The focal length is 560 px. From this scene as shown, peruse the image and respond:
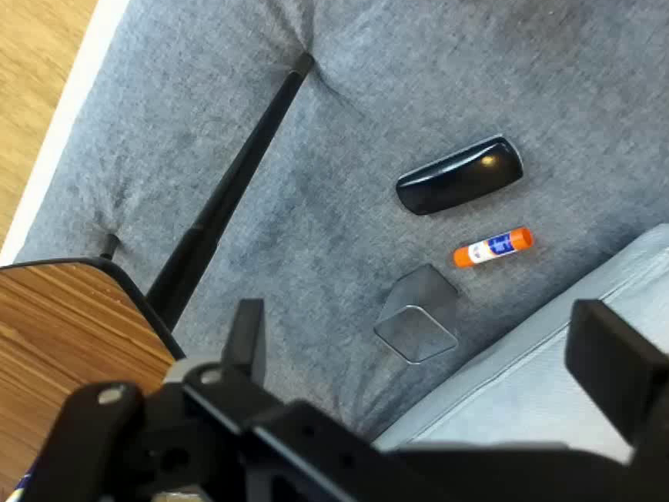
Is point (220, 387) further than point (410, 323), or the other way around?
point (410, 323)

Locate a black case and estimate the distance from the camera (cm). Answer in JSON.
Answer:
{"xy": [460, 175], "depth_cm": 69.6}

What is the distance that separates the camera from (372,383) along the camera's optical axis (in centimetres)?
91.8

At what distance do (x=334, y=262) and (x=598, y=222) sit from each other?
1.155 feet

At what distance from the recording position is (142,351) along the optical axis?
0.336 metres

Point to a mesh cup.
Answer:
[417, 316]

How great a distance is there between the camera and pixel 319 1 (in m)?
0.663

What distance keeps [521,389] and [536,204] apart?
0.760 feet

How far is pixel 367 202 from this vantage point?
0.772 metres

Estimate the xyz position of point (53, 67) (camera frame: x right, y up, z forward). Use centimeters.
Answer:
(-61.8, 40.4, 122.0)

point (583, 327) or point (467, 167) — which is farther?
point (467, 167)

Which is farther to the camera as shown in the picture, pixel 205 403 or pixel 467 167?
pixel 467 167

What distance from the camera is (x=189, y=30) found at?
69.9 cm

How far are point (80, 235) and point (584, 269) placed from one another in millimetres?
752

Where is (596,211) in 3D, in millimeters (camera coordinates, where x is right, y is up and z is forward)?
(322, 49, 711)

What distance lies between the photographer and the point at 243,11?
67.8 centimetres

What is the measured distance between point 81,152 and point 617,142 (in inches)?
28.04

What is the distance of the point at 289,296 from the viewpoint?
875 millimetres

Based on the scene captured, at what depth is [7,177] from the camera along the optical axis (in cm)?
139.3
